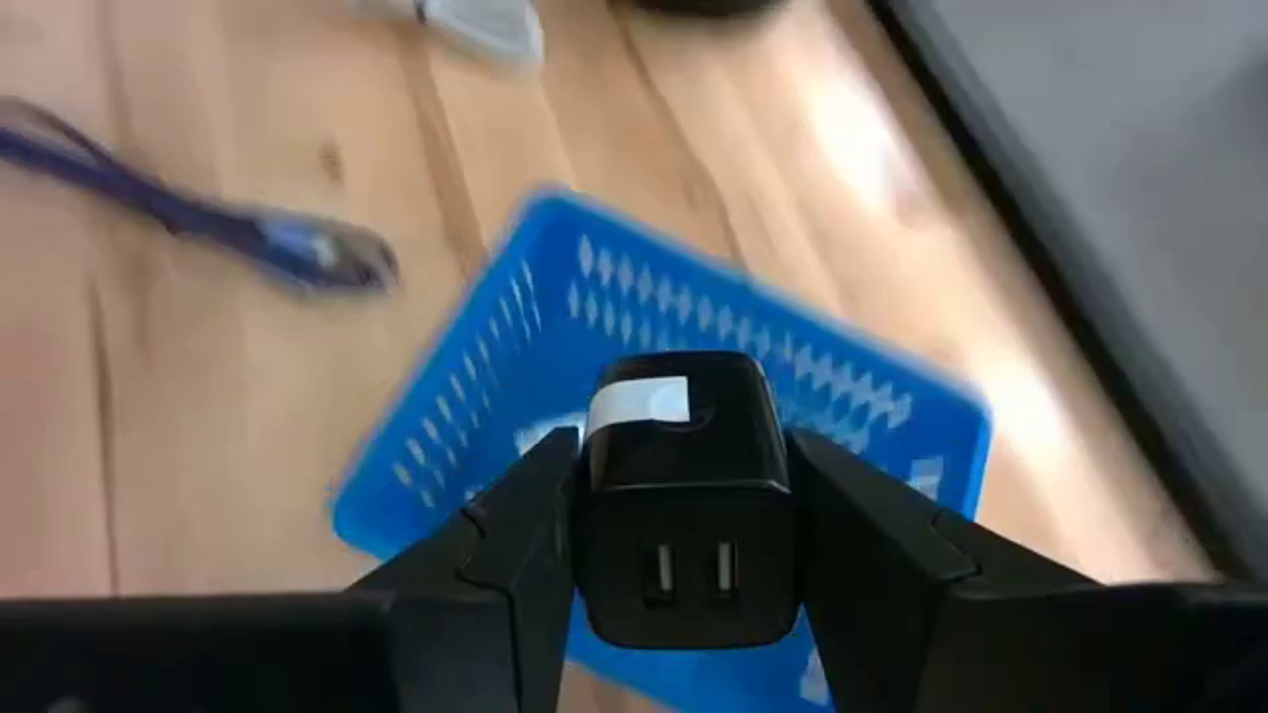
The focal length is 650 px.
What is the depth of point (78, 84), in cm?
24.4
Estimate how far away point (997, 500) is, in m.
0.242
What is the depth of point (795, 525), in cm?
8.7
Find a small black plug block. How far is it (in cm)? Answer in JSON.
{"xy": [682, 504], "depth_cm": 8.6}
